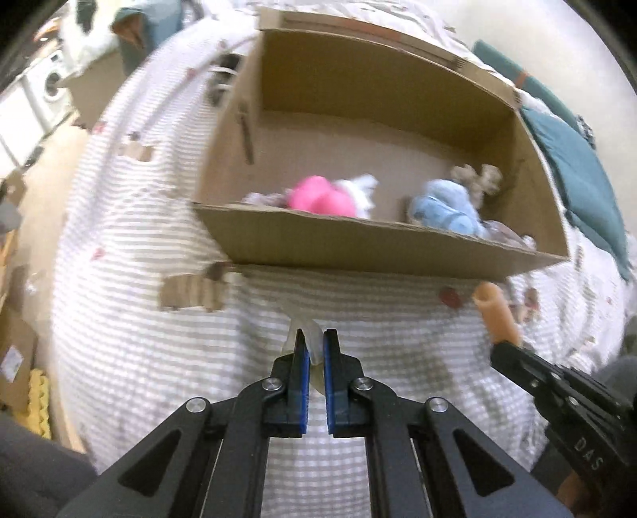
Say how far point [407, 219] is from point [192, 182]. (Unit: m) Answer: The distance is about 0.211 m.
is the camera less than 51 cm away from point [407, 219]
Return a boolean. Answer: true
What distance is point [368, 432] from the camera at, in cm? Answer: Roughly 6.7 cm.
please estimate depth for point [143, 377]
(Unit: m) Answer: Close to 0.126 m.
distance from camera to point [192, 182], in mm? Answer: Roughly 213 mm from the viewpoint.
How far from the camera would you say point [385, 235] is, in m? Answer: The depth is 0.113 m.
